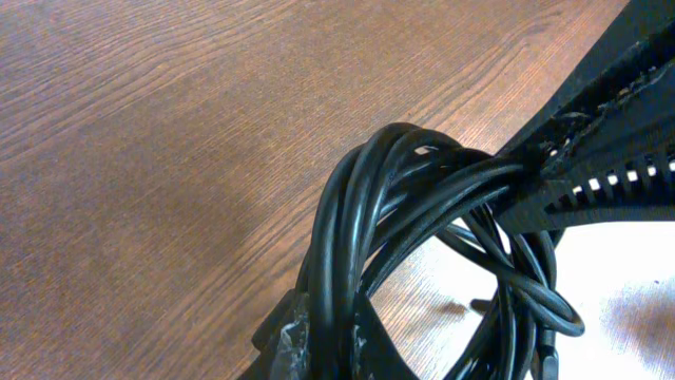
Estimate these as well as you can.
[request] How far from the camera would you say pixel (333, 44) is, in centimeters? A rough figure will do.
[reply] 31 cm
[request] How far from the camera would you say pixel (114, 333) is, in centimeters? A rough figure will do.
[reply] 19 cm
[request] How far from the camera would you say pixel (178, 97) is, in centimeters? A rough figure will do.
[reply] 25 cm
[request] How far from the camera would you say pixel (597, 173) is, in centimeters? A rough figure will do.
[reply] 10 cm
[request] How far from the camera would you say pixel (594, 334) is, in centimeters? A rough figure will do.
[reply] 28 cm
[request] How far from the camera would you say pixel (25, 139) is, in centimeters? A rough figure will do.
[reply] 21 cm
